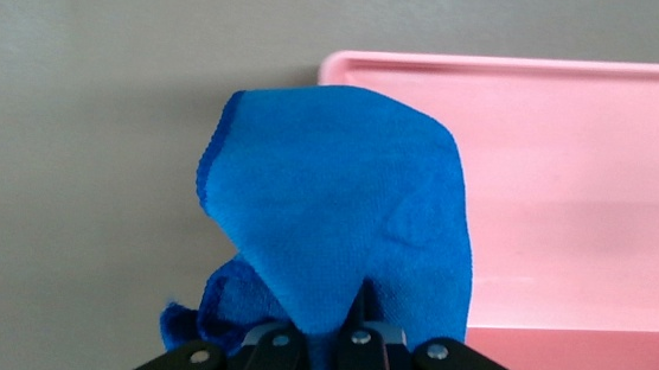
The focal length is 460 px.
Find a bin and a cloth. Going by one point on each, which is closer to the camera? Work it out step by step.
Bin: at (574, 193), depth ≈ 36.5 cm
Cloth: at (349, 203), depth ≈ 14.7 cm
Comparison: 14.7 < 36.5
Closer to the camera: cloth
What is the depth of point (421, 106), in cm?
35.0
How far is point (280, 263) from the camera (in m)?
0.133
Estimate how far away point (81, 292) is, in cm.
38.1
